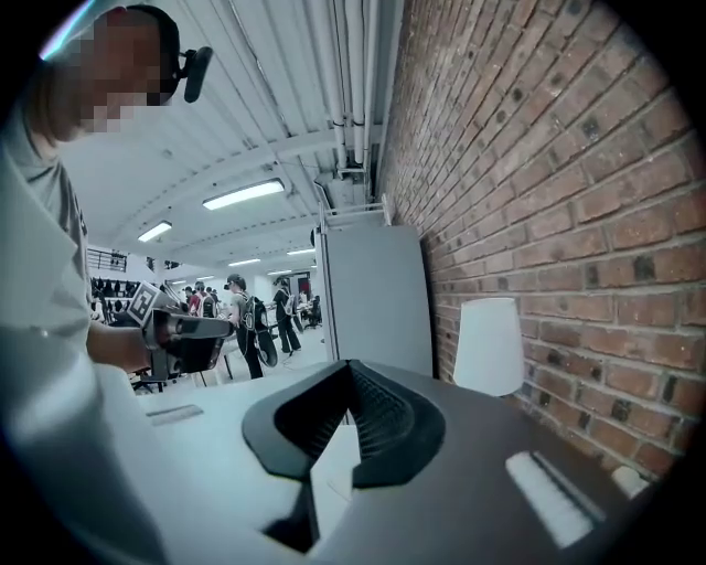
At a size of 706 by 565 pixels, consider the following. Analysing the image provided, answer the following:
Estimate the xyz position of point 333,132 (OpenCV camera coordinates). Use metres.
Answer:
(-0.202, -1.572, 1.425)

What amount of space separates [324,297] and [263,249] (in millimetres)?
3479

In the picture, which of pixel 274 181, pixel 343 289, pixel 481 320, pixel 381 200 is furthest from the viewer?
pixel 381 200

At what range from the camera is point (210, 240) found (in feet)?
11.456

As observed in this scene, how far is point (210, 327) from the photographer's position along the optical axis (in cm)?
20.2

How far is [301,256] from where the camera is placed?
140.46 inches

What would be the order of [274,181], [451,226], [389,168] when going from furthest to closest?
[274,181]
[389,168]
[451,226]

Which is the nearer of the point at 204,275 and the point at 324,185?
the point at 324,185

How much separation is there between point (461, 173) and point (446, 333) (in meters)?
0.728

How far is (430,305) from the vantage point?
93.7cm

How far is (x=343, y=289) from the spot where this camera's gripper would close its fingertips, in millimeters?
714

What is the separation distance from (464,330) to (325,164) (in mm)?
2470

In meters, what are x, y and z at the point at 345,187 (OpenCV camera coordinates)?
(-0.092, -1.257, 2.065)

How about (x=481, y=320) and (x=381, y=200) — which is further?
(x=381, y=200)

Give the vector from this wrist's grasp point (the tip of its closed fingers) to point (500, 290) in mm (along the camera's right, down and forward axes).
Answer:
(448, -22, 296)

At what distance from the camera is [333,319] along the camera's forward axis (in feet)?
2.661

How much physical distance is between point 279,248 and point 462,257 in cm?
372.2

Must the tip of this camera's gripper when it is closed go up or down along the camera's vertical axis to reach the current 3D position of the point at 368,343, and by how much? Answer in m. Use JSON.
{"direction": "down", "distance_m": 0.265}

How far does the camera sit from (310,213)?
10.713 ft

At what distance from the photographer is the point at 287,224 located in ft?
11.357

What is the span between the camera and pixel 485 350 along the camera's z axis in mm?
250

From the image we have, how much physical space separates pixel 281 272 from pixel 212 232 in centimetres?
210.6

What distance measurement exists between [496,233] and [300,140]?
1.981 meters

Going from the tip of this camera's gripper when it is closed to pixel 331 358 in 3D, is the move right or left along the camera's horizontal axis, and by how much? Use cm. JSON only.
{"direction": "left", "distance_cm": 10.1}

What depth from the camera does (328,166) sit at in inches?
79.69

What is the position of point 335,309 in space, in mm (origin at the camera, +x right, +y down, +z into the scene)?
(-83, 144, 813)

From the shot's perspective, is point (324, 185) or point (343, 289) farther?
point (324, 185)
